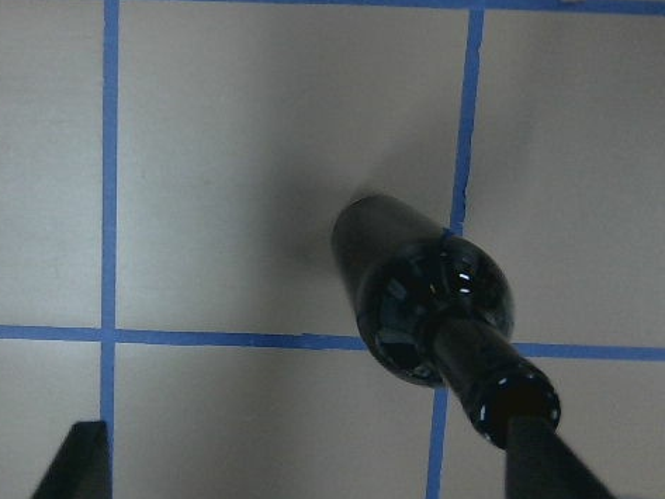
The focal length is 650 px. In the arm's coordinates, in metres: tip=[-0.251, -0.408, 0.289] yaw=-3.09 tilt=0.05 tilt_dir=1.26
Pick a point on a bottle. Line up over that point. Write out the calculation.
Bottle: at (428, 295)
Spot straight below the gripper: (277, 219)
Offset right in the picture ≈ 0.062 m
Offset up in the picture ≈ -0.003 m
Picture right, in the arm's axes = (cos(yaw), sin(yaw)) = (cos(-3.09), sin(-3.09)) = (-0.999, -0.052)
Picture up, in the arm's axes = (-sin(yaw), cos(yaw)) = (0.052, -0.999)
Move = offset right · picture right + offset up · picture up = 0.062 · (-0.999, -0.052) + (-0.003) · (0.052, -0.999) = (-0.062, 0.000) m
Goal = tip + move = (-0.251, -0.408) + (-0.062, 0.000) = (-0.313, -0.408) m
Length of the move = √((-0.062)² + 0.000²) = 0.062 m
Lined up already (within 0.02 m)? 0.062 ≥ 0.02, so no
